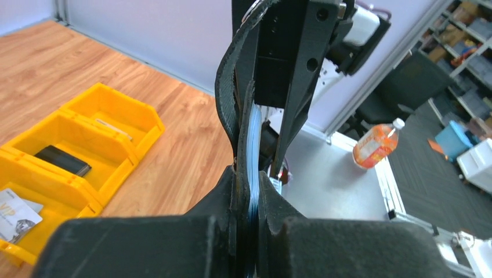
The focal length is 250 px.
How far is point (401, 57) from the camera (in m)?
0.74
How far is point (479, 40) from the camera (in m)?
4.28
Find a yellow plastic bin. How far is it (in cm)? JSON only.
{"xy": [108, 109], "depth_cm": 61.0}
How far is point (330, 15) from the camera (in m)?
0.16
